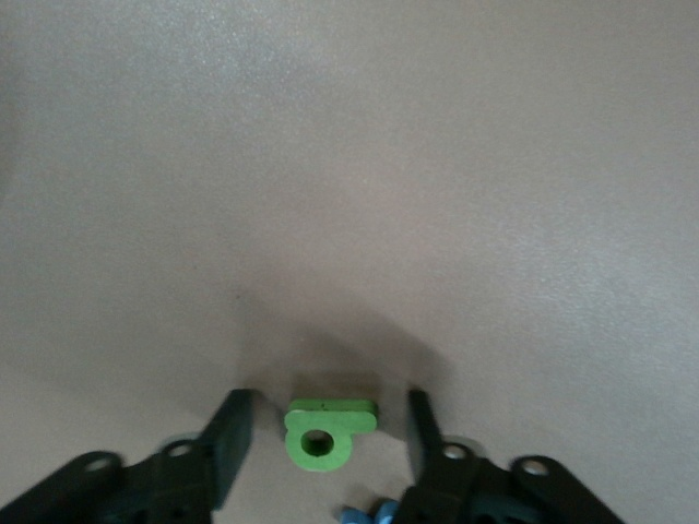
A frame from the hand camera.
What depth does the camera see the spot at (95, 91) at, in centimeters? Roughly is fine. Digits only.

14

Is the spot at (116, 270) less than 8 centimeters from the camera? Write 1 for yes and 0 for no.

0

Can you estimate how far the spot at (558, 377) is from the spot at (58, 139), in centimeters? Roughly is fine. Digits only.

19

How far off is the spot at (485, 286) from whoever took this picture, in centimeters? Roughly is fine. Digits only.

14

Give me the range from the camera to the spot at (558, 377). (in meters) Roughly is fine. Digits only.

0.15

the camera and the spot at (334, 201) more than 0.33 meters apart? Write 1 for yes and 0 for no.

0

